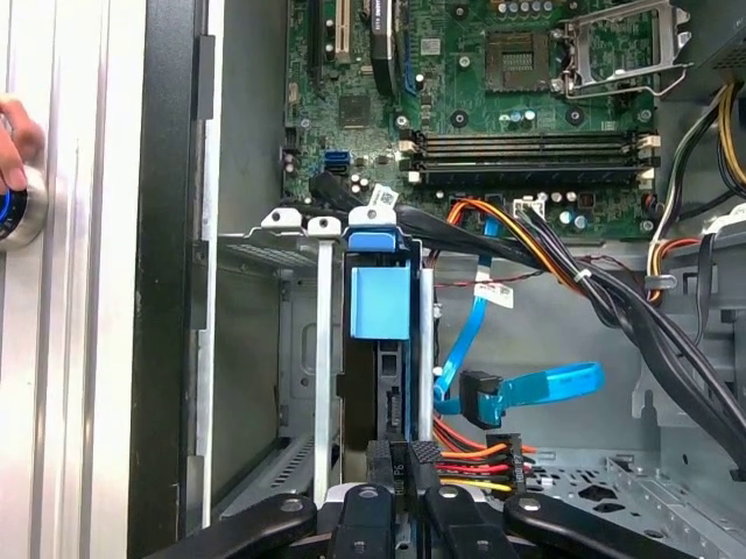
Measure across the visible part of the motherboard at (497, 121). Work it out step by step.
Physical span ≈ 24.2 cm
Edge pixels: (286, 121), (654, 121)
Span in the image = 654 − 286 = 368 px
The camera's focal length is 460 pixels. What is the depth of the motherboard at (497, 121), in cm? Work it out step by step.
Depth = focal length × physical span ÷ span in the image = 460 × 24.2 ÷ 368 = 30.2 cm
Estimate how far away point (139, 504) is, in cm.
15.6
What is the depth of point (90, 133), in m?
0.358
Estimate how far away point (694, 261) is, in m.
0.243
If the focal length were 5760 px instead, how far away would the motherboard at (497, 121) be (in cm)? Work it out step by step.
Depth = focal length × physical span ÷ span in the image = 5760 × 24.2 ÷ 368 = 378.8 cm
